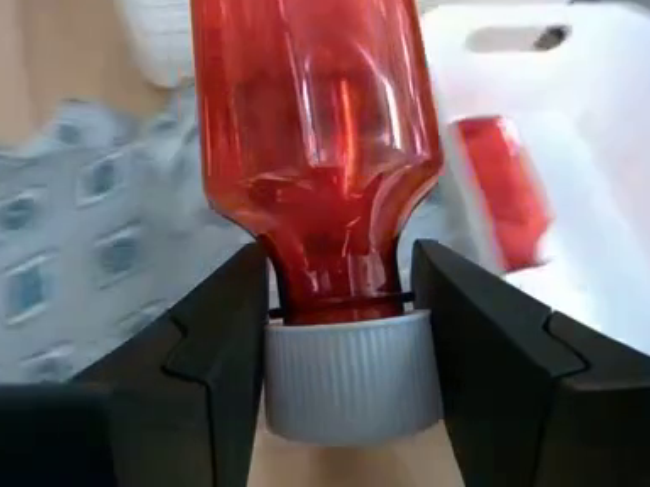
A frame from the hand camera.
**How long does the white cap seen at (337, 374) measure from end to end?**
27 mm

